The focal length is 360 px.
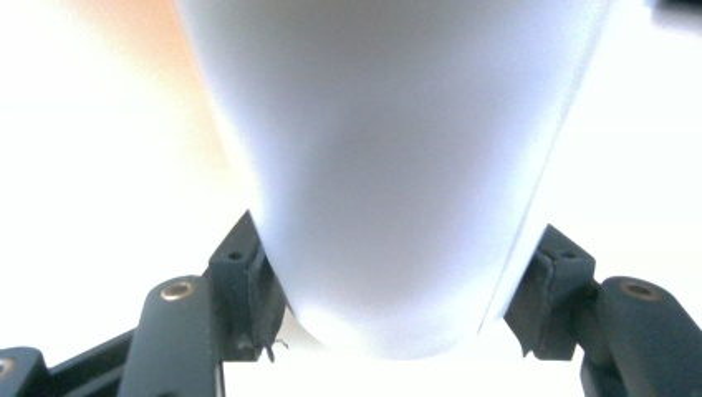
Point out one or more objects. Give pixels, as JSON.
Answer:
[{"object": "white cup", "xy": [381, 191]}]

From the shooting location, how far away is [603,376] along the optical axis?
63 millimetres
